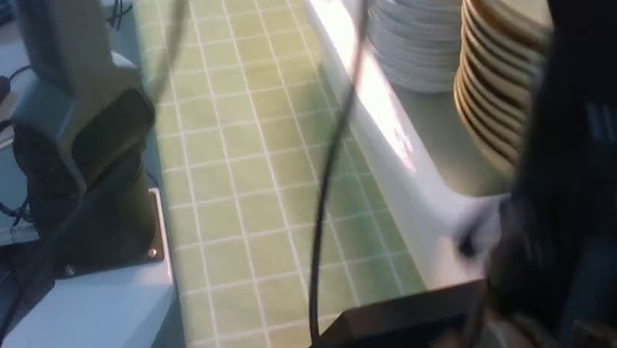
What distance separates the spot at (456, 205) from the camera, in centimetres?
44.8 centimetres

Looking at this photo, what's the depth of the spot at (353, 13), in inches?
28.4 inches

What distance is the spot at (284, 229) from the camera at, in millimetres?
619 millimetres

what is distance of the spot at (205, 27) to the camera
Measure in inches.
32.9 inches

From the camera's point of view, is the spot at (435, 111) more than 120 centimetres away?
no

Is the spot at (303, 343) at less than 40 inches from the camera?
yes

